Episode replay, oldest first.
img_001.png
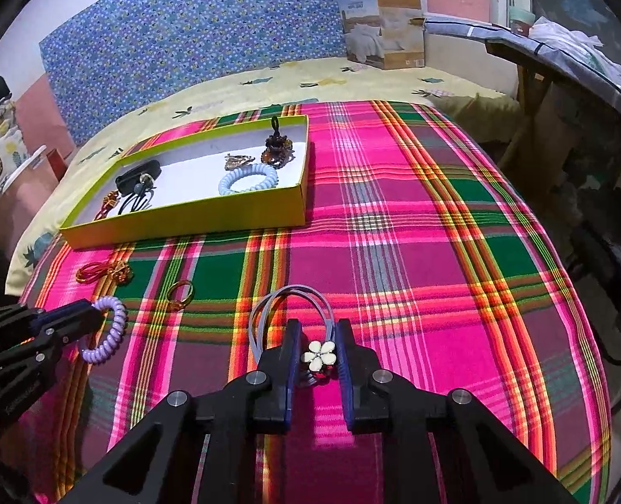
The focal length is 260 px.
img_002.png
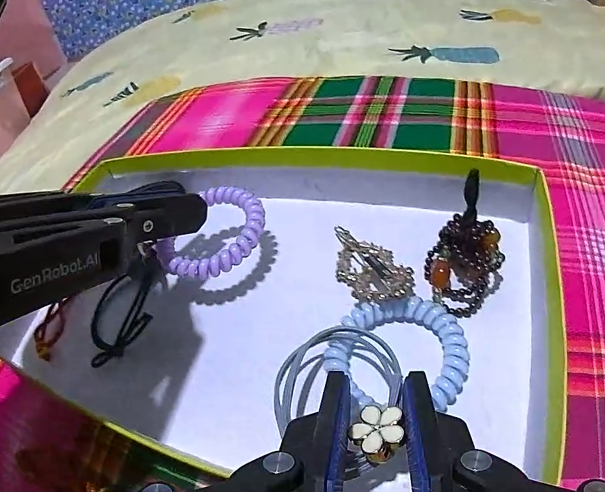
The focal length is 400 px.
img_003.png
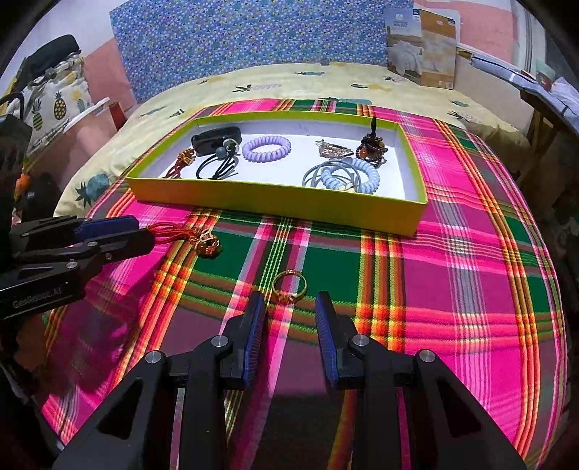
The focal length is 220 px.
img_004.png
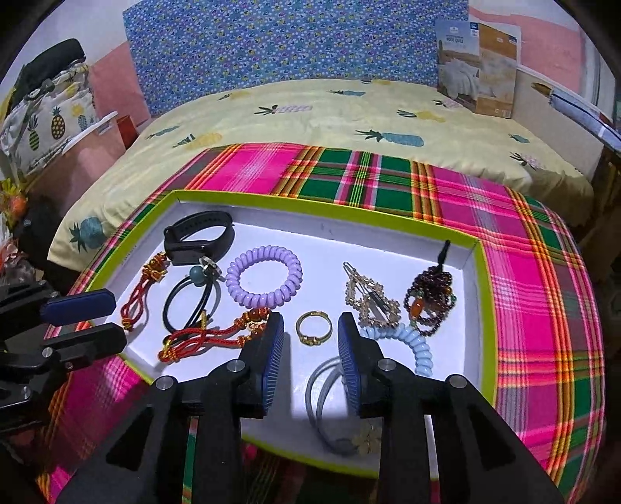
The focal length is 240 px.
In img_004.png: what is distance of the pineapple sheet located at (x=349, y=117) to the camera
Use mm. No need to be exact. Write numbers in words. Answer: Six hundred twenty-one millimetres.
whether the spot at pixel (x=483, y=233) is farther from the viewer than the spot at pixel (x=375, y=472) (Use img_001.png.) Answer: Yes.
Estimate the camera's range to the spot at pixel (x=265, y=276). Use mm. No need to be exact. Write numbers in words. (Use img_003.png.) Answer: One hundred forty-one millimetres.
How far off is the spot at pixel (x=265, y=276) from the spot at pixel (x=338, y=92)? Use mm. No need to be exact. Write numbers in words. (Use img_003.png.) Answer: Seven hundred seventy-two millimetres.
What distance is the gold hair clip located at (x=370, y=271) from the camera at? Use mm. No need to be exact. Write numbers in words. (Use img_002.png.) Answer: One hundred seventy-three millimetres.
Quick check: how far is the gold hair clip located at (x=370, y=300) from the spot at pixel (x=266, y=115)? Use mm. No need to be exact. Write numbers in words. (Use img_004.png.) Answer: Seven hundred sixty millimetres.
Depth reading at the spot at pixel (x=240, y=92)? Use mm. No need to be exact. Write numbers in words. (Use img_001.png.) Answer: Eight hundred seventy-six millimetres.
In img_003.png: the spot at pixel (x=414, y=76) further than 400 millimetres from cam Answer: Yes.
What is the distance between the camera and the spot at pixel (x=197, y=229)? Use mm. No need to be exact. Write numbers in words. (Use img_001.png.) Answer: One hundred eighty-four millimetres.
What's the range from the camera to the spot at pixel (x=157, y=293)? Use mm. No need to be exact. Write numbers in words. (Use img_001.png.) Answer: One hundred fifty-seven millimetres.
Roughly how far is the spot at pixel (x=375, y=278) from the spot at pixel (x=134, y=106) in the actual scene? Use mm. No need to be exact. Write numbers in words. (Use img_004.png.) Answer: One thousand five hundred seventy-nine millimetres.
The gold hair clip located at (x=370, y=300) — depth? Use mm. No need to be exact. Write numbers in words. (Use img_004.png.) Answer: One hundred forty-seven millimetres.
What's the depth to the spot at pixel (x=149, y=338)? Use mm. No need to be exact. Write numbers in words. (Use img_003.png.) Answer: One hundred sixteen millimetres.
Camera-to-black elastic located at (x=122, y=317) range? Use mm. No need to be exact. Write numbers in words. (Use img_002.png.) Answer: One hundred ninety-two millimetres.
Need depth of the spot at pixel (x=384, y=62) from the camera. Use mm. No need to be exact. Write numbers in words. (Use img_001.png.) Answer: One thousand twenty-six millimetres.
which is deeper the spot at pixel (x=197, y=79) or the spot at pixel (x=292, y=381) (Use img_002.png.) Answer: The spot at pixel (x=197, y=79).
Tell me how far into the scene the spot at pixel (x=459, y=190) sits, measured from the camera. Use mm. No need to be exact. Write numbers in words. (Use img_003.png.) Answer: One hundred seventy-nine millimetres.
